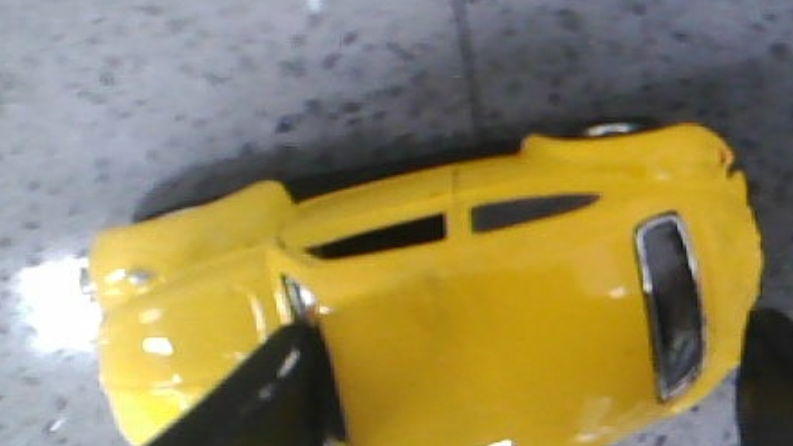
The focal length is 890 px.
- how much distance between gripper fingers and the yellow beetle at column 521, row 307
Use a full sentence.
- Distance from the claw tips to the yellow beetle at column 521, row 307 is estimated at 0.5 inches.
